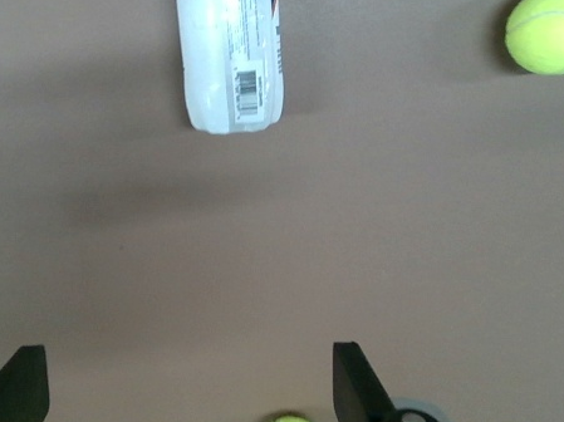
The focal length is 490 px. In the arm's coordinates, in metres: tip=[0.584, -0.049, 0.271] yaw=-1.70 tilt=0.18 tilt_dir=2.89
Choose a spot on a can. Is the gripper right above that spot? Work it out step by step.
Can: pixel (230, 21)
Going straight down, the gripper lands at: (213, 149)
Error right in the image: about 0.014 m
Error up in the image: about 0.108 m
Image right, in the arm's axes = (cos(yaw), sin(yaw)) = (cos(-1.70), sin(-1.70)) = (-0.129, -0.992)
Image up, in the arm's axes = (-sin(yaw), cos(yaw)) = (0.992, -0.129)
Move = error right * image right + error up * image up = 0.014 * (-0.129, -0.992) + 0.108 * (0.992, -0.129) = (0.105, -0.028) m
Goal = tip + move = (0.584, -0.049) + (0.105, -0.028) = (0.689, -0.077) m
Length of the move = sqrt(0.105^2 + (-0.028)^2) = 0.109 m
Lined up (within 0.02 m)? 0.109 >= 0.02, so no
